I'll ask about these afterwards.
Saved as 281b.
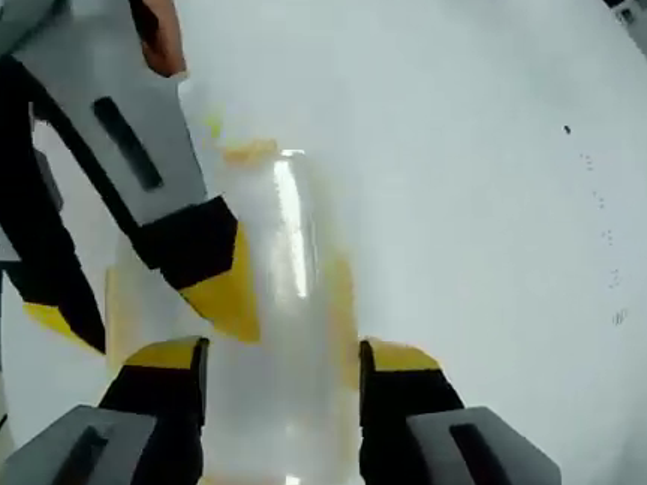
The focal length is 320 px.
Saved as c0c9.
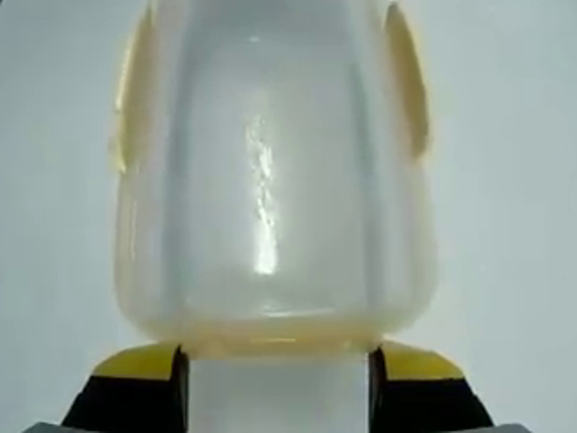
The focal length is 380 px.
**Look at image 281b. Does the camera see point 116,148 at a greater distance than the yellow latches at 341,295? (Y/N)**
N

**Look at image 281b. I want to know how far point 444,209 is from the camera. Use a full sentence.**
The distance between the camera and point 444,209 comes out to 229 mm.

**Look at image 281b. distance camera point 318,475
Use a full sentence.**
From where the picture was taken, point 318,475 is about 179 mm away.

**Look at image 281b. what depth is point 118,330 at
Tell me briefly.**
Point 118,330 has a depth from the camera of 190 mm.

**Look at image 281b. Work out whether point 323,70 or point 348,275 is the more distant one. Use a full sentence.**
Out of point 323,70 and point 348,275, the one further from the camera is point 323,70.

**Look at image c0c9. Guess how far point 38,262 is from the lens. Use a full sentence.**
Relative to the camera, point 38,262 sits at a depth of 185 mm.

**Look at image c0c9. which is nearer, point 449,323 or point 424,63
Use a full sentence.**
Point 449,323 and point 424,63 differ in depth, and the closer of them is point 449,323.

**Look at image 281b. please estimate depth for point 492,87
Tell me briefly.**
The distance from the camera to point 492,87 is 263 mm.

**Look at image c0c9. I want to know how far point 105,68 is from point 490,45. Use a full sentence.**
The direct distance between point 105,68 and point 490,45 works out to 275 mm.

